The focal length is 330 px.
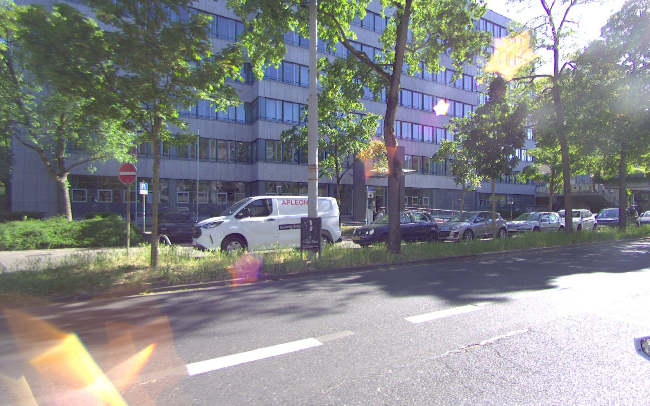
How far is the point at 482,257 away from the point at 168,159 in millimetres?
26898

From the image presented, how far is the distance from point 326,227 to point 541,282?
262 inches

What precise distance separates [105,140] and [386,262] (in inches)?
583

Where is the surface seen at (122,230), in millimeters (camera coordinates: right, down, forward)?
(-9872, 1174, 16057)

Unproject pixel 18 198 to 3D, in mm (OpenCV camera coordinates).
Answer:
(-22823, -472, 24621)

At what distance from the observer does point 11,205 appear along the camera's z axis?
24.4 m

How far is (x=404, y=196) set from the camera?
40.0m

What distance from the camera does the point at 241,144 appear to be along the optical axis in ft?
115

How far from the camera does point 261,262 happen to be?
836 centimetres

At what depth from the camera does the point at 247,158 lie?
3272 centimetres

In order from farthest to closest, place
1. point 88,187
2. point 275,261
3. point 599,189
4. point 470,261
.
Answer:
point 599,189 → point 88,187 → point 470,261 → point 275,261

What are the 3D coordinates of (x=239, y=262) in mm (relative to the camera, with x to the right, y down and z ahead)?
(-2200, 1373, 8321)

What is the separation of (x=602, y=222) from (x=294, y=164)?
24991 millimetres

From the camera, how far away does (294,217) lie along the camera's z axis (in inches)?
438

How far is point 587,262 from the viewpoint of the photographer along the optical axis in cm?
951

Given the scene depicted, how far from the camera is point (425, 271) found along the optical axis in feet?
27.9

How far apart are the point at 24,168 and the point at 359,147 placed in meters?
24.8

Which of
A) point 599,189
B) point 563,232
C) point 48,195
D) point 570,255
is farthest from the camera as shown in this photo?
point 599,189

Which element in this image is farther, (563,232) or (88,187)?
(88,187)

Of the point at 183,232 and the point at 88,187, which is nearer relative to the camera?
the point at 183,232

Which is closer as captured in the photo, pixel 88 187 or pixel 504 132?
pixel 504 132

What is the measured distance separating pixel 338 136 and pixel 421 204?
930 inches

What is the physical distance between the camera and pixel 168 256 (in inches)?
359
